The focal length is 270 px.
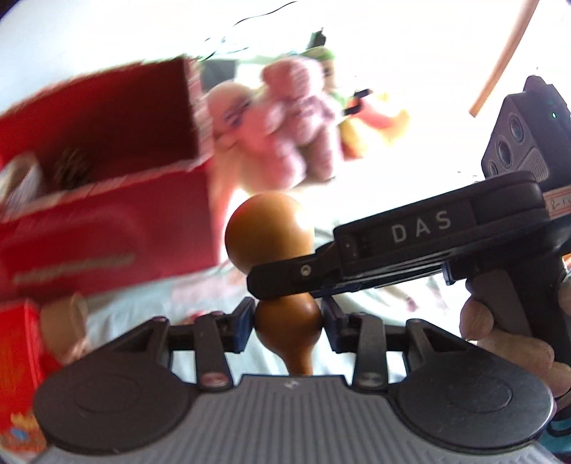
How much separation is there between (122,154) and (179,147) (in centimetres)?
7.8

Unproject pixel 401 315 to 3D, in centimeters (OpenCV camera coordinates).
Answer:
(10.8, 7.9, 24.5)

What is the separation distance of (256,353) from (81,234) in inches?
6.18

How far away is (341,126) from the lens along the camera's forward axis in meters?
0.320

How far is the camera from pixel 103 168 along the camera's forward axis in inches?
10.36

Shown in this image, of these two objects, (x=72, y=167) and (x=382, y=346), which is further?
(x=72, y=167)

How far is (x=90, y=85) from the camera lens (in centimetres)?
18.1

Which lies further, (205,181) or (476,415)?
(205,181)

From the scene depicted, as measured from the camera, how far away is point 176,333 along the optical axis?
87 millimetres

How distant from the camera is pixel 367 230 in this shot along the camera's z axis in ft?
0.290

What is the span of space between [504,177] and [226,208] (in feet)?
0.810

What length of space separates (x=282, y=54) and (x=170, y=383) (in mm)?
640

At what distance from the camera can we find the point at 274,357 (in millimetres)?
201

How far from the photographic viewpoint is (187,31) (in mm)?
478

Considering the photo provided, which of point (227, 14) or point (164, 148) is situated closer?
point (164, 148)

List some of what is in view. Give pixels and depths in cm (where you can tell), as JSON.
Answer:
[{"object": "open red cardboard box", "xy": [107, 200], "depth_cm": 11.5}, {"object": "brown cardboard tube", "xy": [67, 321]}, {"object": "brown gourd", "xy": [271, 235], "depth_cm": 13.3}, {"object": "small red printed carton", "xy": [18, 357]}]

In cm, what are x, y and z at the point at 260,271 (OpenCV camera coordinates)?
(-1.5, 1.5, 11.7)

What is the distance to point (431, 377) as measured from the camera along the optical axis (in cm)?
5.6
